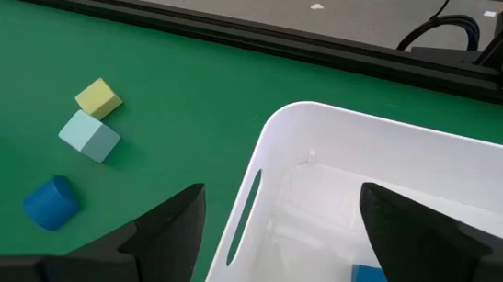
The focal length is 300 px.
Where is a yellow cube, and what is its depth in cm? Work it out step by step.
Location: (98, 97)
Endpoints: (87, 87), (108, 113)
Span in pixels = √((108 − 87)² + (113 − 87)²) = 33 px
True span ≈ 3.1 cm
Distance = focal length × true span / span in pixels = 300 × 3.1 / 33 = 28.2 cm
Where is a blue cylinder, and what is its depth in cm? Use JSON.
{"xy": [51, 202], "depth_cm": 23.7}
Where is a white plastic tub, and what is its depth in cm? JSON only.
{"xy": [344, 188], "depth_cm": 22.3}
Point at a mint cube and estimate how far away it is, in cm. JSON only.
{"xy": [89, 136], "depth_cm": 24.2}
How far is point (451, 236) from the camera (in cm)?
6.5
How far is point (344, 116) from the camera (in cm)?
16.1
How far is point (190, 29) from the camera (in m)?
0.297
